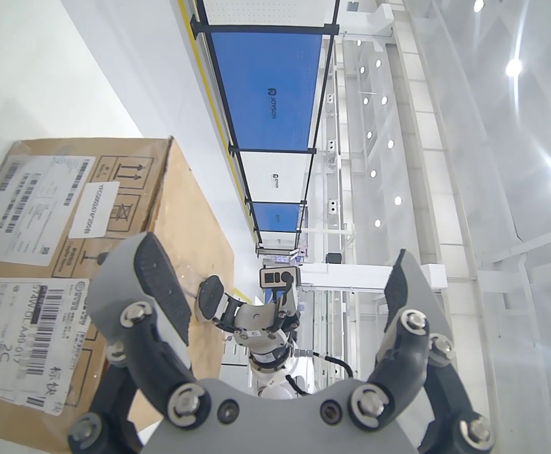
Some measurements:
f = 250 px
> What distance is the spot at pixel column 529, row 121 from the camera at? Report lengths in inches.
approx. 138.2 in
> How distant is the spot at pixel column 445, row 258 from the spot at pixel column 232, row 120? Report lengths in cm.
approx. 518.3 cm
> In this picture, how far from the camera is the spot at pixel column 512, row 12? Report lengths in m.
approx. 3.598 m
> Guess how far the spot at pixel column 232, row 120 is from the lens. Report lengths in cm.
approx. 285.8 cm
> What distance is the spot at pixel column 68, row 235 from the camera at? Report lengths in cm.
approx. 19.0 cm
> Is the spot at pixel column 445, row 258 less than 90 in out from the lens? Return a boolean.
false
